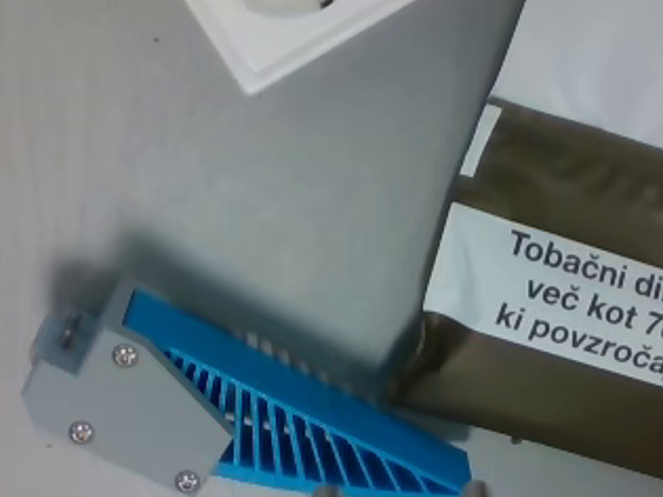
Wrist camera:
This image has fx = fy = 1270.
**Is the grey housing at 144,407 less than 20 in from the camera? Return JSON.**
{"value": true}

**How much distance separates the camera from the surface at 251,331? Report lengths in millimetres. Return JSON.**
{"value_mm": 412}

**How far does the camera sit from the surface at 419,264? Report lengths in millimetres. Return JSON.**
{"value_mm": 403}

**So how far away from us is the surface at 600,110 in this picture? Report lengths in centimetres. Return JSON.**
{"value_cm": 37.2}

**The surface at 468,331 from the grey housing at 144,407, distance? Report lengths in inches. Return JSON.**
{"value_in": 4.0}

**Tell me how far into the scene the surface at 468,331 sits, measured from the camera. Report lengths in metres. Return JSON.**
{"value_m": 0.398}

